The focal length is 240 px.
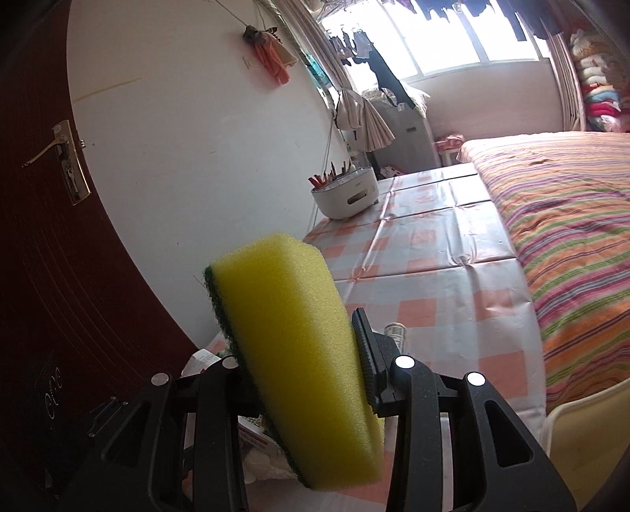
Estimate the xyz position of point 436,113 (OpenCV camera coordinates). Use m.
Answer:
(1.244, -1.500, 1.958)

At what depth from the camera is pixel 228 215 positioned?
0.80 metres

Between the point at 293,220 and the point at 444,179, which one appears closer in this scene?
the point at 444,179

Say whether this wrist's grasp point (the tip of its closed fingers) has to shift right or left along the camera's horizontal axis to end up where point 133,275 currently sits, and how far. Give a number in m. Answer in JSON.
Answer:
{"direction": "left", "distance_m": 0.372}

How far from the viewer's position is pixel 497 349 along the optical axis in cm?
20.2

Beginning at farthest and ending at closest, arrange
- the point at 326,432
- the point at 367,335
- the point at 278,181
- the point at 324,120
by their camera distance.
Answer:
the point at 324,120, the point at 278,181, the point at 367,335, the point at 326,432

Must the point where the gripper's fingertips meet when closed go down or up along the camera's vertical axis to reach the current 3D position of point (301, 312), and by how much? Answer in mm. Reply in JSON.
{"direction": "up", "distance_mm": 22}

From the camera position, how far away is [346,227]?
2.321ft

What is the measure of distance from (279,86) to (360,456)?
4.743ft

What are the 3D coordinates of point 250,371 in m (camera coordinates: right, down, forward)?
(-0.019, 0.032, 0.061)

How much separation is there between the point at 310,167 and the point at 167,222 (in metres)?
0.82

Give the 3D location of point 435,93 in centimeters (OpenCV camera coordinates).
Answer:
(121.8, -169.0, 183.6)

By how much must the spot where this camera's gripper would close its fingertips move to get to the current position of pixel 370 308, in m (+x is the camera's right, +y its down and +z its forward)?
(0.084, 0.043, 0.240)

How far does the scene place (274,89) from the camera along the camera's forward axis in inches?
40.95

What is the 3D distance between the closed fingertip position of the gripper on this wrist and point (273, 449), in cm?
16.1

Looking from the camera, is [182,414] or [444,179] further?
[444,179]

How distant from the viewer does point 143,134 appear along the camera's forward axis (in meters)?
0.53

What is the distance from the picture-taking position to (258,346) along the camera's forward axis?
2.38 inches

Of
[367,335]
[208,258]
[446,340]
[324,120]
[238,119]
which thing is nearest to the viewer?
[367,335]

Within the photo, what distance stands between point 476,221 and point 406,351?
1.135 feet

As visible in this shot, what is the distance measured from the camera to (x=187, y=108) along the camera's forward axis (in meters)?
0.65

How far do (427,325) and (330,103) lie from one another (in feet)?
5.57

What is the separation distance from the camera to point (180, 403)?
64mm

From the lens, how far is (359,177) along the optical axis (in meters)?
0.70

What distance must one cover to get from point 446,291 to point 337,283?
214 millimetres

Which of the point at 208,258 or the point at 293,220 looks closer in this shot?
the point at 208,258

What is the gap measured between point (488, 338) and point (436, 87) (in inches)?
103.56
